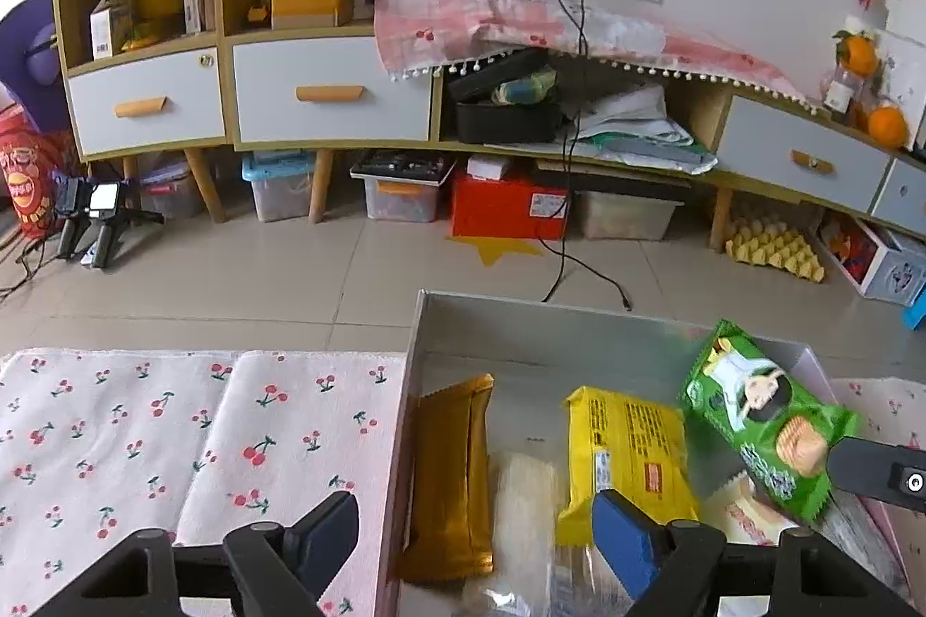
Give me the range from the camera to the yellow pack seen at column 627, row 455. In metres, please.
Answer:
0.215 metres
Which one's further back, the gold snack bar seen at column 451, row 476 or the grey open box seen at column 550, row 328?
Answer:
the grey open box
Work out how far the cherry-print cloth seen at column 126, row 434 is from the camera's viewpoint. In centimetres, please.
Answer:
24.7 centimetres
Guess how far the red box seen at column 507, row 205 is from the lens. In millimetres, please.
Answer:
975 millimetres
